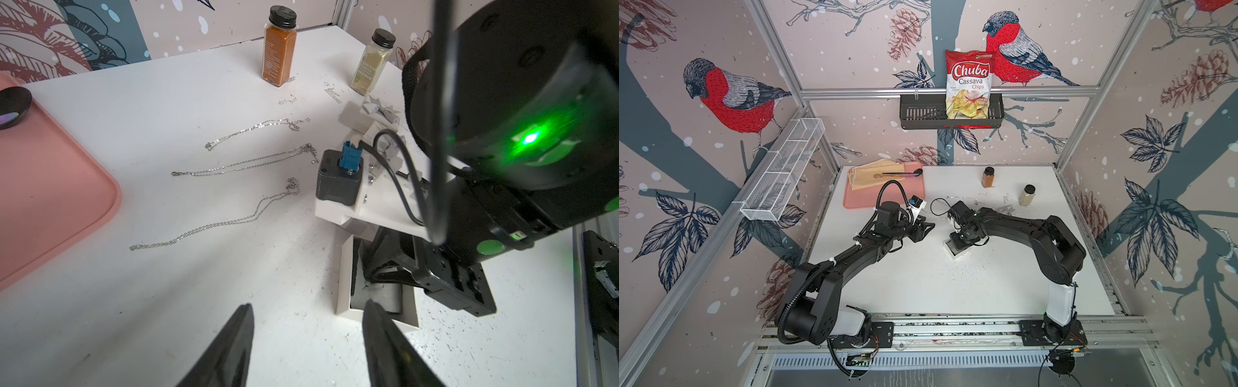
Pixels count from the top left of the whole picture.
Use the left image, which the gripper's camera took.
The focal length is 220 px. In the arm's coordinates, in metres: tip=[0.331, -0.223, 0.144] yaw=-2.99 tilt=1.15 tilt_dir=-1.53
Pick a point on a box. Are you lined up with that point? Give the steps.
Box: pixel (342, 284)
Spot straight below the gripper: (274, 342)
Offset right in the picture ≈ 0.065 m
Offset up in the picture ≈ 0.049 m
Picture right, in the arm's axes = (cos(yaw), sin(yaw)) = (cos(-2.99), sin(-2.99)) = (-0.989, -0.151)
Picture up, in the arm's axes = (-sin(yaw), cos(yaw)) = (0.151, -0.989)
Move = offset right · picture right + offset up · picture up = 0.065 · (-0.989, -0.151) + 0.049 · (0.151, -0.989) = (-0.057, -0.058) m
Target = tip + move = (0.331, -0.223) + (-0.057, -0.058) = (0.274, -0.281) m
Distance to move = √((-0.057)² + (-0.058)²) = 0.081 m
Lined up (within 0.02 m)? 0.081 ≥ 0.02, so no
